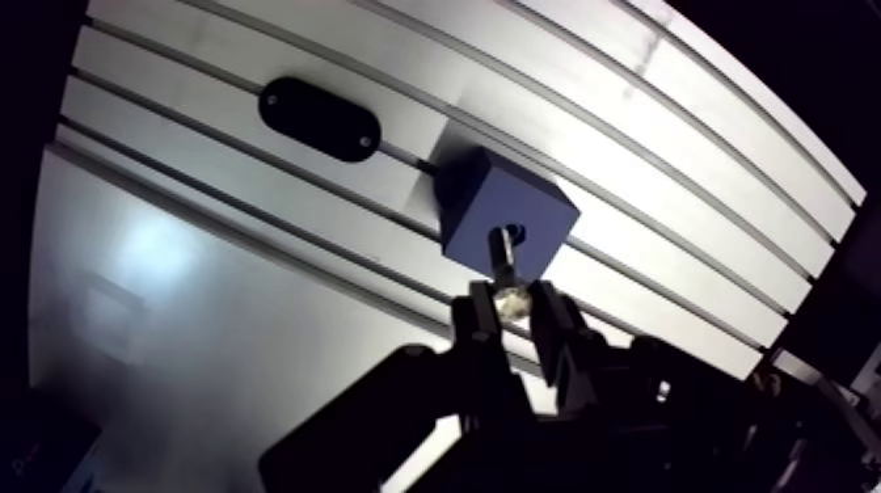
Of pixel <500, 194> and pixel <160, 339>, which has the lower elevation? pixel <160, 339>
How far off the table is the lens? 15.7 in
